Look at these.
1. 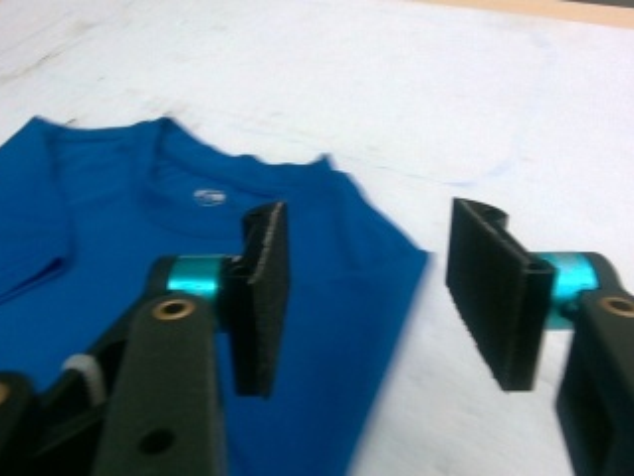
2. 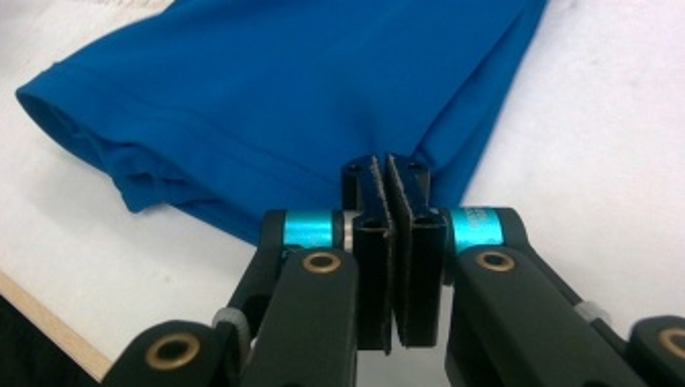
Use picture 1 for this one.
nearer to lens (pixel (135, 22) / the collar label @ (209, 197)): The collar label @ (209, 197).
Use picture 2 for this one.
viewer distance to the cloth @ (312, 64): 6.2in.
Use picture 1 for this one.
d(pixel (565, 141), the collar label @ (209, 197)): 8.0in.
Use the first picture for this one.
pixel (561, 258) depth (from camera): 3.1in.
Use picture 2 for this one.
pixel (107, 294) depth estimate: 5.6in.
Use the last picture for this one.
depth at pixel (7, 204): 7.2in.
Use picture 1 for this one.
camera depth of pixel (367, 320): 7.1in.
